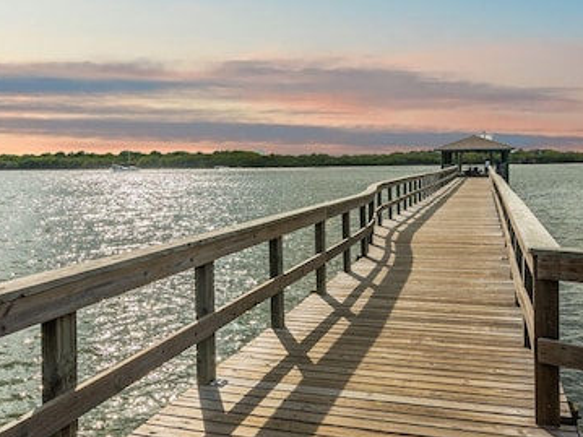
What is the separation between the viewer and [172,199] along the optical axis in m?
69.3

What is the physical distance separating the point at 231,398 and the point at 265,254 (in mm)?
17681

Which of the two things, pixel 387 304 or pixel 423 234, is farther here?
pixel 423 234

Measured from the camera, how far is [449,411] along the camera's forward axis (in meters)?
3.97

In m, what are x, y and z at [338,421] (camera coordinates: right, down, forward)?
(0.31, 1.31, 3.85)

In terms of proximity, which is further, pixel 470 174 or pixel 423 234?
pixel 470 174

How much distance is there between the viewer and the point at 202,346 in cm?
447

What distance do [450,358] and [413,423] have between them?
145cm

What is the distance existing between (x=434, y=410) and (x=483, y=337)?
1.94m

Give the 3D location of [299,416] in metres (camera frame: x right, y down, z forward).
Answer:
(0.06, 1.31, 3.94)

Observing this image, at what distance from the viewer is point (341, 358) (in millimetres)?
5170

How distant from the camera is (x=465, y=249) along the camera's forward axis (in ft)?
36.2

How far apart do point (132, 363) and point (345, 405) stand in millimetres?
1596

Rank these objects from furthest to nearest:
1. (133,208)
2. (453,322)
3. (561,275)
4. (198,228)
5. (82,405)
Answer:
(133,208)
(198,228)
(453,322)
(561,275)
(82,405)

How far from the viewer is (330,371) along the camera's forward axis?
4841 millimetres

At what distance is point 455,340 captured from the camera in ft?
18.5

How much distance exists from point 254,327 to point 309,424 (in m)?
7.62

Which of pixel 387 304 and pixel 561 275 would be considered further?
pixel 387 304

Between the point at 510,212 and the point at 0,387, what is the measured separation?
7623 mm

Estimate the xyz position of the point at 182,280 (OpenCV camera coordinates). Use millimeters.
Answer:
(-3172, 1786, 17140)

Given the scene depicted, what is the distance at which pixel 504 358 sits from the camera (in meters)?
5.06

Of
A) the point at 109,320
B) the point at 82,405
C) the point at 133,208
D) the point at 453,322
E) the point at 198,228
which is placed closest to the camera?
the point at 82,405

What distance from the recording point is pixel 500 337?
5682 millimetres
